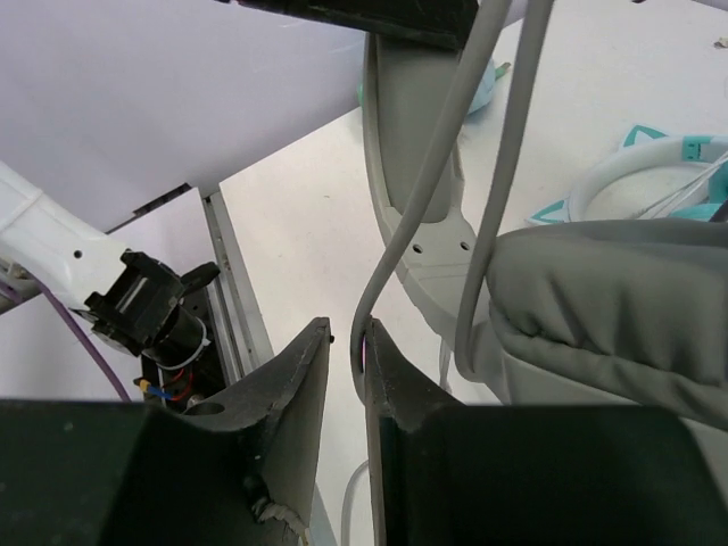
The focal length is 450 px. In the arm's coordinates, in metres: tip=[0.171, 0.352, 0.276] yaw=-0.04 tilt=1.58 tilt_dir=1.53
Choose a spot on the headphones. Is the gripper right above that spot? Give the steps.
Headphones: pixel (648, 148)
Where the gripper would land: (455, 506)
Offset right in the image ≈ 0.238 m
Offset up in the image ≈ 0.304 m
Image right, in the arm's axes = (cos(yaw), sin(yaw)) = (cos(-0.04), sin(-0.04)) = (0.999, -0.040)
Image up, in the arm's axes = (-sin(yaw), cos(yaw)) = (0.040, 0.999)
Move = offset right × image right + offset up × image up = 0.238 × (0.999, -0.040) + 0.304 × (0.040, 0.999) = (0.250, 0.294) m
New position = tip + move = (0.171, 0.352) + (0.250, 0.294) = (0.421, 0.646) m
Length of the move = √(0.250² + 0.294²) = 0.386 m
Lined up (within 0.02 m)? 0.386 ≥ 0.02, so no
